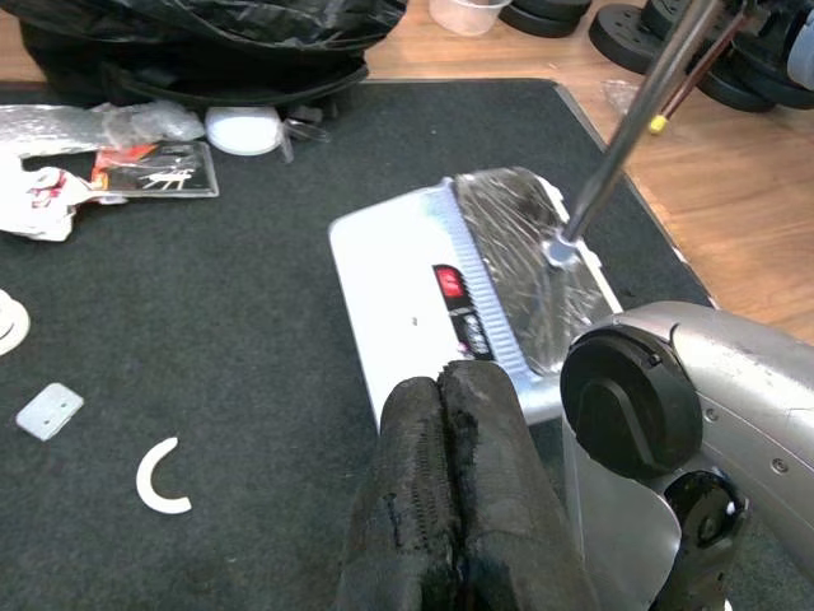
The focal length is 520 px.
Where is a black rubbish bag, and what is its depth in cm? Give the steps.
Position in the image: (263, 32)
Opposite edges: (31, 53), (363, 53)
Size in pixels = 363 - 31 = 332 px
True size ≈ 40.9 cm
Depth = focal length * true size / size in pixels = 520 * 40.9 / 332 = 64.1 cm
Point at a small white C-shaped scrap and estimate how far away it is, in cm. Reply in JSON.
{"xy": [168, 505], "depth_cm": 42.5}
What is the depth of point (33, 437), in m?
0.43
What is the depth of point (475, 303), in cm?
39.9
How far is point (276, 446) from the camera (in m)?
0.47
